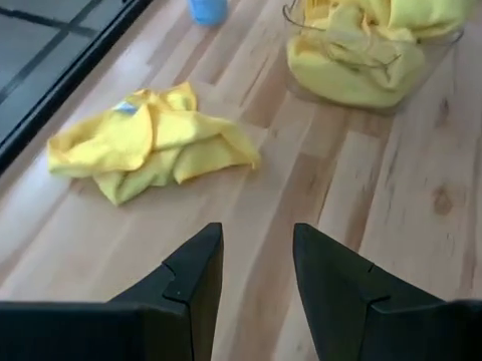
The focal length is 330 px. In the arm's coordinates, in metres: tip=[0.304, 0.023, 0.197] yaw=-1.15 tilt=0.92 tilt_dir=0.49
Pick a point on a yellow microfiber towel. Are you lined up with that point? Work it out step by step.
Yellow microfiber towel: pixel (148, 144)
Going straight down, the gripper lands at: (266, 332)
Gap right in the image ~ -0.117 m
Gap up in the image ~ 0.183 m
Image right, in the arm's axes = (cos(yaw), sin(yaw)) = (cos(-1.15), sin(-1.15)) = (0.408, -0.913)
Image up, in the arm's axes = (-sin(yaw), cos(yaw)) = (0.913, 0.408)
Move = gap right * image right + gap up * image up = -0.117 * (0.408, -0.913) + 0.183 * (0.913, 0.408) = (0.119, 0.181) m
Target = tip + move = (0.304, 0.023) + (0.119, 0.181) = (0.423, 0.204) m
Distance to move = sqrt(0.119**2 + 0.181**2) = 0.217 m
Lined up (within 0.02 m)? 0.217 >= 0.02, so no
